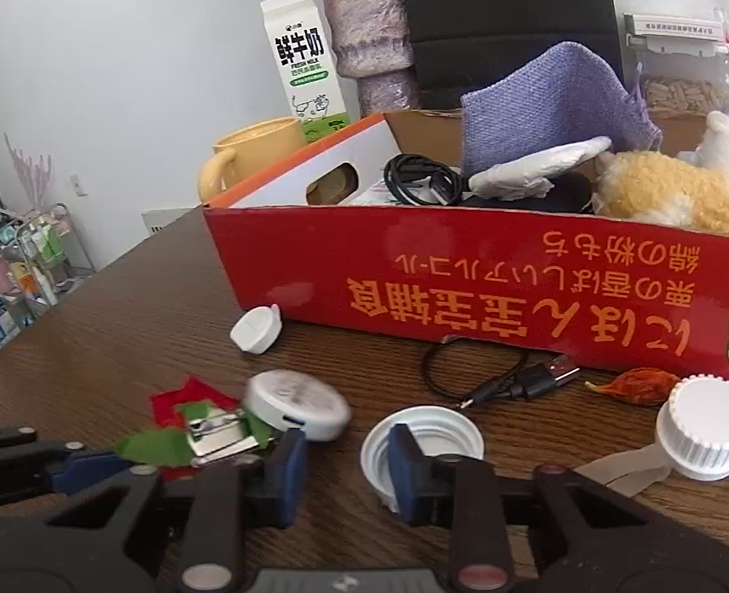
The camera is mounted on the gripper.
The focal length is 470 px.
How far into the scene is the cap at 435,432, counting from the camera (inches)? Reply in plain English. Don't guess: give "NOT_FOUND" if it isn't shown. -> Seen from the camera, the cap at 435,432 lies at a depth of 6.2 inches.
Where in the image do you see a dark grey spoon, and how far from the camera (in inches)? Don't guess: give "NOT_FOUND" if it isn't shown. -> NOT_FOUND
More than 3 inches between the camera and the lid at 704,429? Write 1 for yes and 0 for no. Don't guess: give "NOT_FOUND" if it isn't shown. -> 1
